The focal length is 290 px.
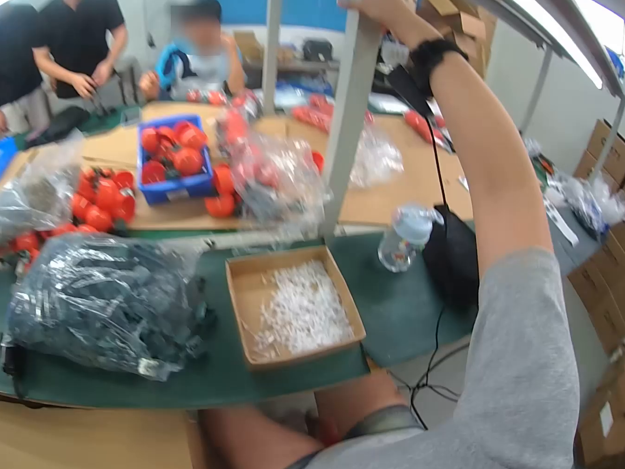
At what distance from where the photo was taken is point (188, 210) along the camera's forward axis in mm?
611

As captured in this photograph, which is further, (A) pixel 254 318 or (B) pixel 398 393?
(B) pixel 398 393

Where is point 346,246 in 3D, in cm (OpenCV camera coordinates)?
(7.3, 2.7, 61.8)

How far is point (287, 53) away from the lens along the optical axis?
1.88m

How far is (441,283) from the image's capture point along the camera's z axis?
0.58m

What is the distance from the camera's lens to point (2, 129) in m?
0.80

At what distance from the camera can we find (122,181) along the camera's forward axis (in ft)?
2.01

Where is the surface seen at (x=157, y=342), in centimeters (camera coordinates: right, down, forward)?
(-22.5, 16.2, 35.7)

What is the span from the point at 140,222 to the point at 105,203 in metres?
0.10

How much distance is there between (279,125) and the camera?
958mm

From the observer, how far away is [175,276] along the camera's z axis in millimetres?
428

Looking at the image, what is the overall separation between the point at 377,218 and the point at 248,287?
45.4 centimetres

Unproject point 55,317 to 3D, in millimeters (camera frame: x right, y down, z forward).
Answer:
(-351, 120, 266)

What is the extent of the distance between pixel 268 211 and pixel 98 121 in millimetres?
976

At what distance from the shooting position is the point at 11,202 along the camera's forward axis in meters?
0.36

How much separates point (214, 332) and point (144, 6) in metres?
2.46

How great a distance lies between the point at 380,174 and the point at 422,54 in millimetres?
484

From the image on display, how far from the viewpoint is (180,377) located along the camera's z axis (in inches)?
13.79

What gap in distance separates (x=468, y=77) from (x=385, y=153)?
0.53 m
